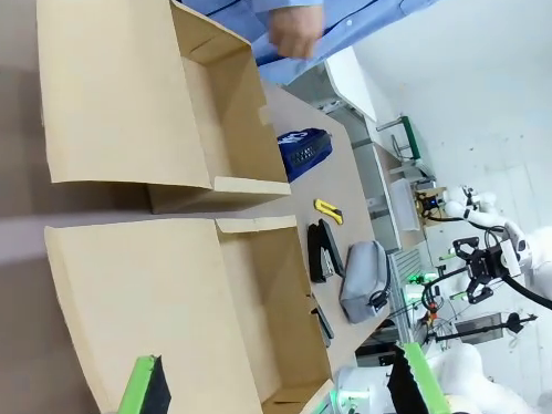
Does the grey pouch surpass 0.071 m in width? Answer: yes
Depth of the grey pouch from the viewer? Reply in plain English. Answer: Close to 0.852 m.
